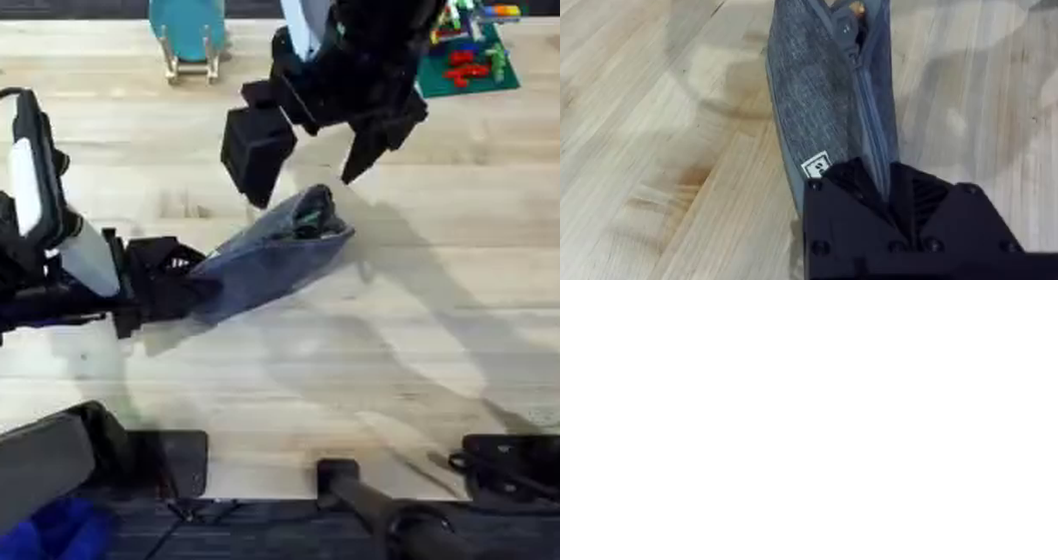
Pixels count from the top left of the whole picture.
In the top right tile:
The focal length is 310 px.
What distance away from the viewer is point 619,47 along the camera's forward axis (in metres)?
0.30

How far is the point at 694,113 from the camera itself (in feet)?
0.91

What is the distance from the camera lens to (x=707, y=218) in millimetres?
232

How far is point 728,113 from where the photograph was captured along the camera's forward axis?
280mm

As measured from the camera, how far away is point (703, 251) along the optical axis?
0.724ft

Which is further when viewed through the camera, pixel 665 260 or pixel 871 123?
pixel 665 260

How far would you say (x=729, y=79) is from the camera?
299 mm

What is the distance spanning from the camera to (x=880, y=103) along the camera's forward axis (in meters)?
0.20

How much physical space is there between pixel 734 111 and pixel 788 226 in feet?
0.38

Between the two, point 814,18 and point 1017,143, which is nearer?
point 814,18

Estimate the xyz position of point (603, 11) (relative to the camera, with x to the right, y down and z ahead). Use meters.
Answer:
(-0.219, -0.137, 0.325)

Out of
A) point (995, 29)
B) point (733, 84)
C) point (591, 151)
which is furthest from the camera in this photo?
point (995, 29)

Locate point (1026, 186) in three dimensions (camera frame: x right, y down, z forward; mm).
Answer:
(188, 40, 276)

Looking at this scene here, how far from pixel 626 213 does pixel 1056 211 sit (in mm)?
345

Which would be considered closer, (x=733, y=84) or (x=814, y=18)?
(x=814, y=18)

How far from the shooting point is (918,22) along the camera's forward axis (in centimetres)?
36.8

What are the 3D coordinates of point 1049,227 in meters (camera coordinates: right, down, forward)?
(0.194, 0.071, 0.260)

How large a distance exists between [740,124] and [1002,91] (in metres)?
0.27

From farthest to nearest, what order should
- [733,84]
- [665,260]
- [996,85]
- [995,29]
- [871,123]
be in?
[995,29] → [996,85] → [733,84] → [665,260] → [871,123]

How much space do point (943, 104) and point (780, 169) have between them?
0.17 metres

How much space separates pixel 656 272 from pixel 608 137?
0.12 metres

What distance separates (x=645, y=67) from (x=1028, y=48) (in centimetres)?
41.4

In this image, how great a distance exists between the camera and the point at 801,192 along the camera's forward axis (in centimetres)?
22.4
